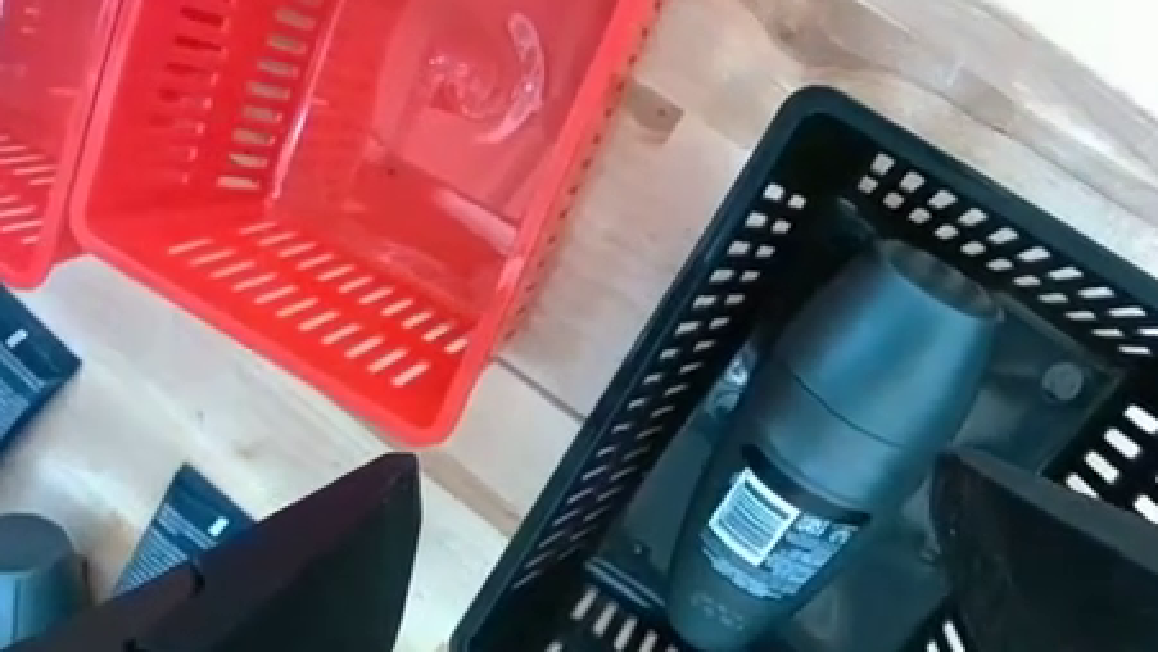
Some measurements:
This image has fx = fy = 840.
Edge to edge, the dark grey bottle at 853,411 spans 4.1 cm.
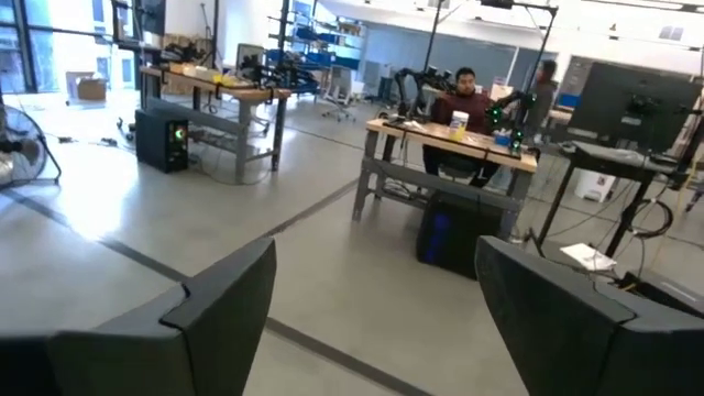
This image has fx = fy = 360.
Edge to edge, the computer tower at 162,128 spans 48.3 cm.
